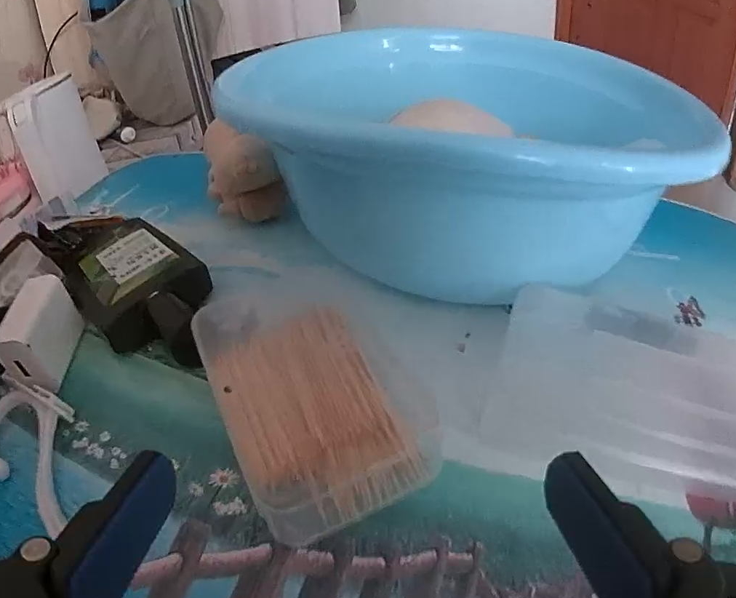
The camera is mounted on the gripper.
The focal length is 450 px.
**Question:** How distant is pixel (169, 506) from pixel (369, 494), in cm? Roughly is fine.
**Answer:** 6 centimetres

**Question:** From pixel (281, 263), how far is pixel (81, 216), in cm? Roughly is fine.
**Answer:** 12 centimetres

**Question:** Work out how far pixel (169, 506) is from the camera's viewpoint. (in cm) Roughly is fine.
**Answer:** 9 centimetres

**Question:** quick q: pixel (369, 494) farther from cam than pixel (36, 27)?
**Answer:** no

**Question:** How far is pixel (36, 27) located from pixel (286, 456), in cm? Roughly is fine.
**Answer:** 107 centimetres

